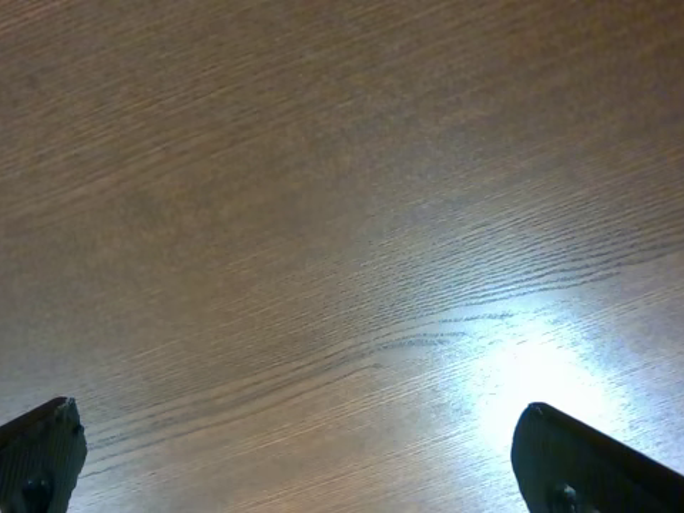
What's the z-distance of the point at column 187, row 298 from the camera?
The depth is 28.9 cm.
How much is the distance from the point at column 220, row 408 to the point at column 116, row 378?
Roughly 7.2 cm in a straight line.
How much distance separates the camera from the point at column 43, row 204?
26.3 cm, roughly.
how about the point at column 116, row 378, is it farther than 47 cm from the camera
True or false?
false
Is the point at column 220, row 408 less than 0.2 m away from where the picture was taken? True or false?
false
